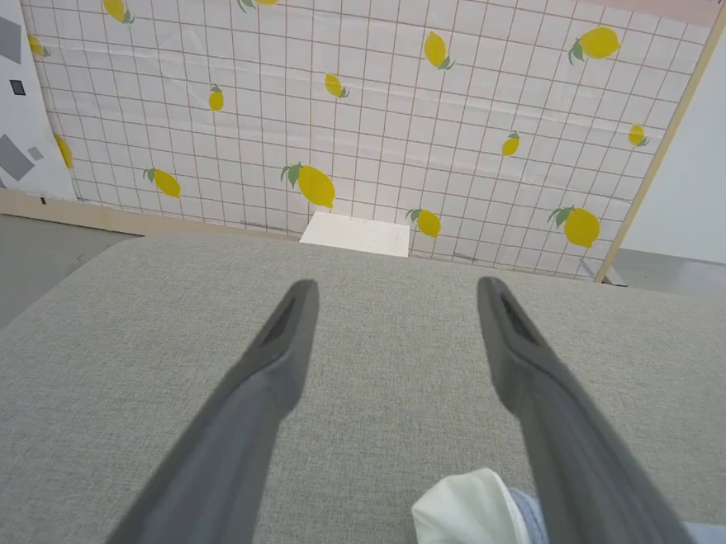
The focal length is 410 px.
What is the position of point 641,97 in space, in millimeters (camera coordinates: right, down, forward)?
(520, -327, 711)

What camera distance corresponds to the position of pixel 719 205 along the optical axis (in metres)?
0.972

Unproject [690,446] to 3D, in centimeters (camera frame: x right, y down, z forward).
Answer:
(20.4, 10.9, 23.8)

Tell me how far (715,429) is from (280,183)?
2.726 ft

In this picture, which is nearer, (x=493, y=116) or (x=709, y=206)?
(x=493, y=116)

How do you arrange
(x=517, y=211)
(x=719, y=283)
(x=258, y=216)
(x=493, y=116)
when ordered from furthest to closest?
(x=719, y=283), (x=258, y=216), (x=517, y=211), (x=493, y=116)

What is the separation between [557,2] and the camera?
0.647 metres

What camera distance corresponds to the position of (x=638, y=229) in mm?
1035

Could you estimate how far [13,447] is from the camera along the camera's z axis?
0.715ft

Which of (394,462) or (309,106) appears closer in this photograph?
(394,462)

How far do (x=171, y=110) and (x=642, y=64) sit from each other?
35.94 inches

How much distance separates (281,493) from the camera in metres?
0.204

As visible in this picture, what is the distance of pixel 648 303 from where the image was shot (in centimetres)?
38.1

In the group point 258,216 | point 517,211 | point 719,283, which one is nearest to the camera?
point 517,211

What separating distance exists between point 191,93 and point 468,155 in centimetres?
57.5

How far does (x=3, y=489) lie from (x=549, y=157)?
2.897 feet

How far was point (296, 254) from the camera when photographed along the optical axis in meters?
0.402

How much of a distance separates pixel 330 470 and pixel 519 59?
2.480ft

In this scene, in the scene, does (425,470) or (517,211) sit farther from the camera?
(517,211)

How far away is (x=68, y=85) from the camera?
0.828 m

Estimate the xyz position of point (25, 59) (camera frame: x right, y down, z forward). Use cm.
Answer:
(-68.4, -42.9, 80.1)

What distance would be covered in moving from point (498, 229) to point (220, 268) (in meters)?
0.686

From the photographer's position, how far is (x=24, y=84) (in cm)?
83.1
